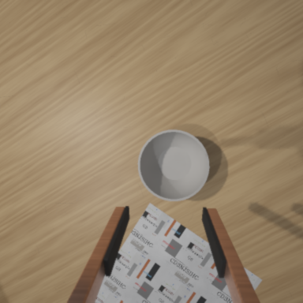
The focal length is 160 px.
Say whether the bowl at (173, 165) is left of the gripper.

no

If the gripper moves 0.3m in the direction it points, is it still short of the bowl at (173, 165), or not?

no

